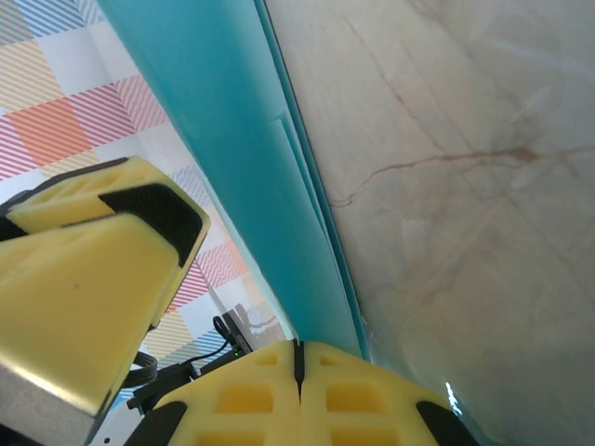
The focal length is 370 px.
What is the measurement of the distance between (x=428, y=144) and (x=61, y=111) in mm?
677

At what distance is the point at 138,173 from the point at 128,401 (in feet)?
1.334

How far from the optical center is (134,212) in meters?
0.093

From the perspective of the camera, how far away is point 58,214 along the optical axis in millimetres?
101

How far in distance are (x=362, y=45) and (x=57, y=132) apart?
26.30 inches

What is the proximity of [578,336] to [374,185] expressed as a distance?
3.3 centimetres

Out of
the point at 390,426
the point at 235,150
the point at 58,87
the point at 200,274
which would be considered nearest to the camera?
the point at 390,426

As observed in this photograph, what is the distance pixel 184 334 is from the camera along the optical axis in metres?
0.757

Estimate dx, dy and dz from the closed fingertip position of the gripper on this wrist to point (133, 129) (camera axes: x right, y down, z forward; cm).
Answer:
(-27.6, -19.8, 53.1)

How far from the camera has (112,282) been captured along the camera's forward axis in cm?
7.5

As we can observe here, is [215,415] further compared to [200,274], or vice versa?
[200,274]

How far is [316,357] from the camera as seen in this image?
0.080 m

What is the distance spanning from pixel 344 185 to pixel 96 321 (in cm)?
5.7

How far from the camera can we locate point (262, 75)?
0.072m

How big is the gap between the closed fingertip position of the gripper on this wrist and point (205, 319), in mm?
719

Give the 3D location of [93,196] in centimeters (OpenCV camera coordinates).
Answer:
(-5.2, -0.7, 9.4)

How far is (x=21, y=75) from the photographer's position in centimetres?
54.5

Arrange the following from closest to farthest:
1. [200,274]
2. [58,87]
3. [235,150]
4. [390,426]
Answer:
[390,426] < [235,150] < [58,87] < [200,274]

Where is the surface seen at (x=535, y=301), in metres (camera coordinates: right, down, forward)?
(0.028, 0.009, 0.042)

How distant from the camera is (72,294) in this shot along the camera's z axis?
0.234ft

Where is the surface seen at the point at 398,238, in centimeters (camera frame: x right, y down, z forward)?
(1.8, 0.2, 6.1)

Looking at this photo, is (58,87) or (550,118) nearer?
(550,118)

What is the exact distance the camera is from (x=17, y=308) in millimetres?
67

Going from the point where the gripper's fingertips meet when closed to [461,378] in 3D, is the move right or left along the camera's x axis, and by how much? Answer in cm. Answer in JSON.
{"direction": "right", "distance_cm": 2.8}

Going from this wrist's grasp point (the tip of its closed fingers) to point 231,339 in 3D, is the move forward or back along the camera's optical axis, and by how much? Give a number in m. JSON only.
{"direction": "forward", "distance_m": 0.425}

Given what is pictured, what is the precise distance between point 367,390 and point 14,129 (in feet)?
2.235
